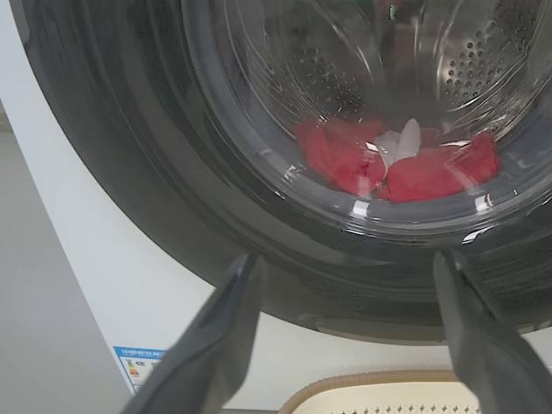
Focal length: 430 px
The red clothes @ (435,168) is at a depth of 14 inches.
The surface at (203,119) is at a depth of 13 inches.
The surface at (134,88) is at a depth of 12 inches.
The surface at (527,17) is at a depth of 11 inches.
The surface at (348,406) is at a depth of 17 inches.
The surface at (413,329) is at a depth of 14 inches.
